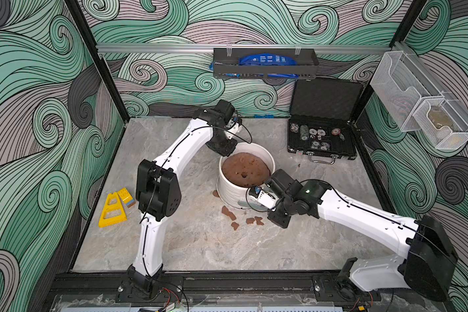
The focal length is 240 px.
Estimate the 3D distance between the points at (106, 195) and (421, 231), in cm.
98.3
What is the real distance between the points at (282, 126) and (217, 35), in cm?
52.7
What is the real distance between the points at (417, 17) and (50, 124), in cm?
129.9
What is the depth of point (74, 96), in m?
0.868
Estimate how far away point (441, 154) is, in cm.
77.1
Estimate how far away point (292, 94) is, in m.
1.146
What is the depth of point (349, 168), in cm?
104.3
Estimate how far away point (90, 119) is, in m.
0.974
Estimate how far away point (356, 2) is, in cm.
86.3
